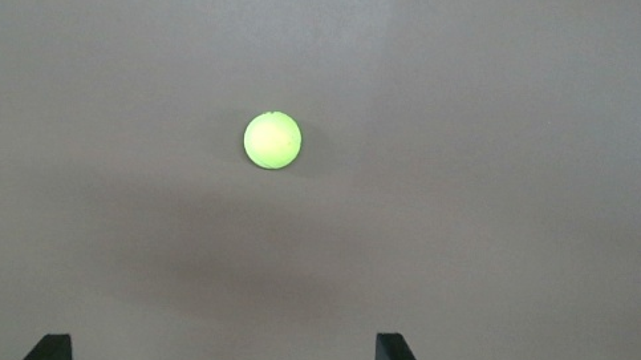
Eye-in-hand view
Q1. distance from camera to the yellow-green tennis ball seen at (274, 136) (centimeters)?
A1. 58 centimeters.

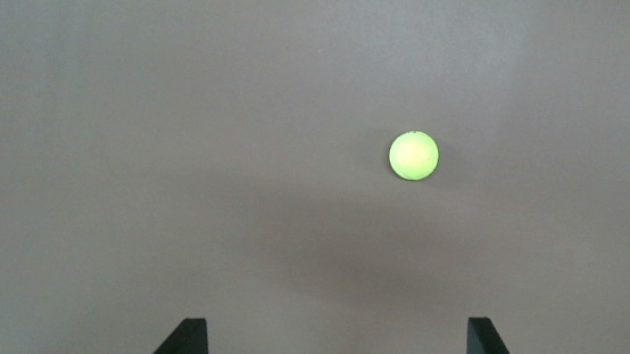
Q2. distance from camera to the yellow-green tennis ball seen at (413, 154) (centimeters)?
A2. 58 centimeters.

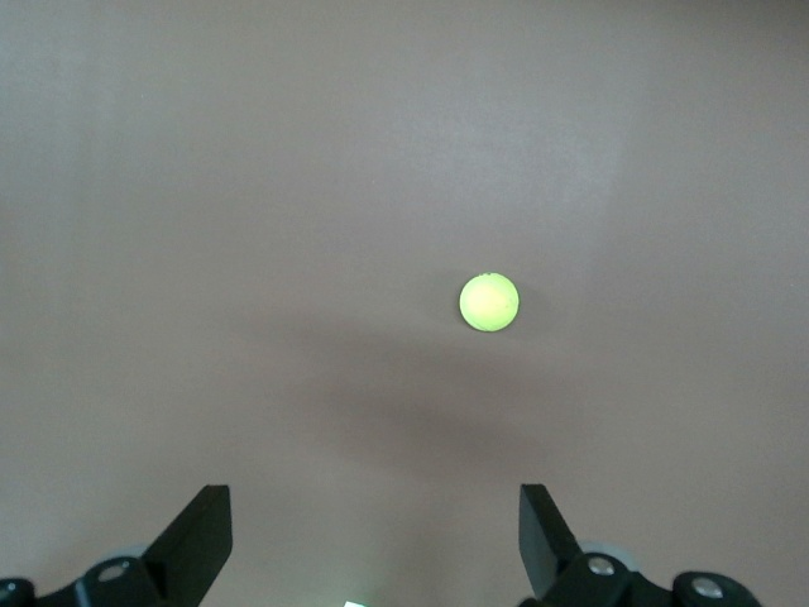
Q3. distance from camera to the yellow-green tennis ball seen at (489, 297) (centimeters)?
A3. 54 centimeters.

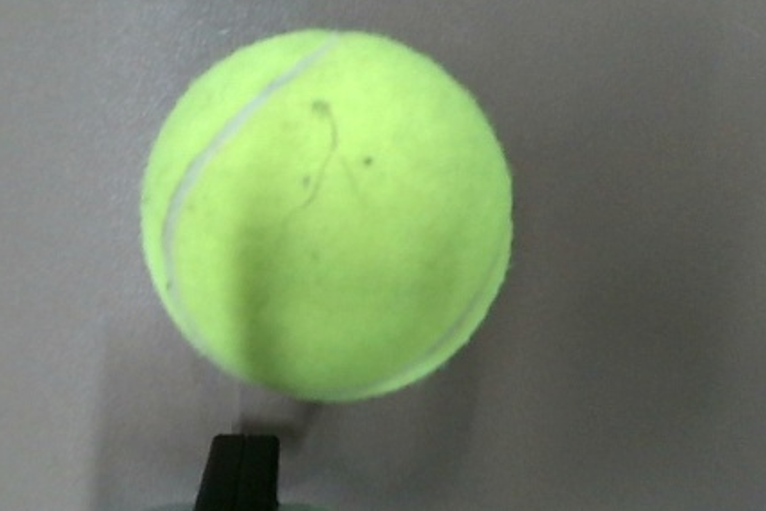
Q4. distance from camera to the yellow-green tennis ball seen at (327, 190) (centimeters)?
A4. 10 centimeters.

